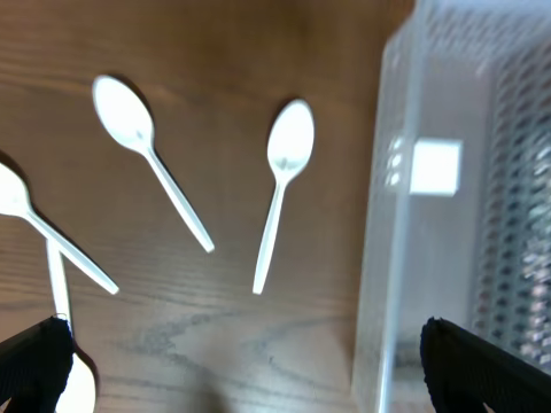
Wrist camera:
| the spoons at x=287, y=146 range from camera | 32.2 cm |
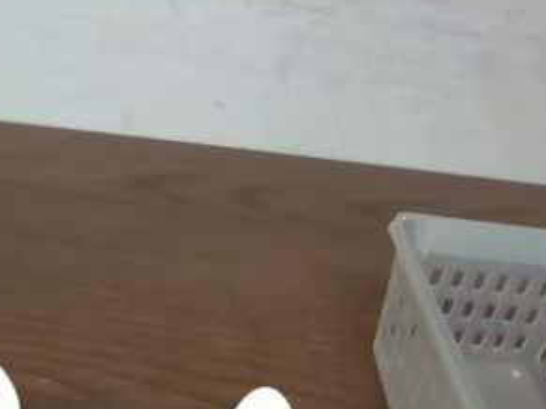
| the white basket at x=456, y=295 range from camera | 37.0 cm |
